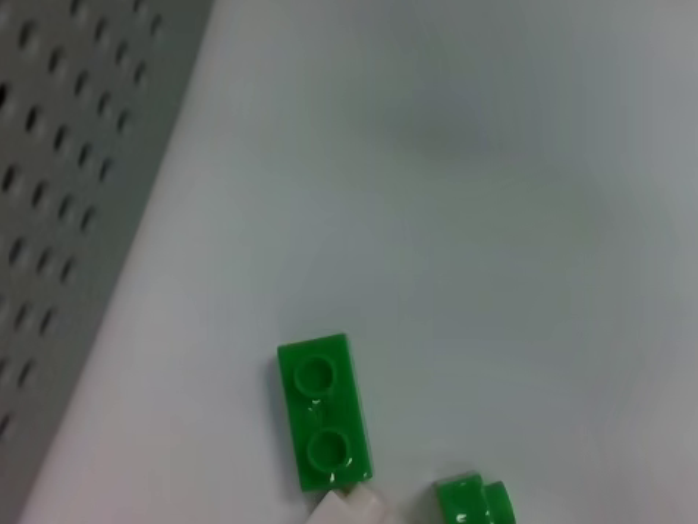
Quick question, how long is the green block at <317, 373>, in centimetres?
about 3.2 cm
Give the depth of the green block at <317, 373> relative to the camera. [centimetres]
about 20.0 cm
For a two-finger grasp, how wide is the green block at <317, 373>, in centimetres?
about 1.6 cm
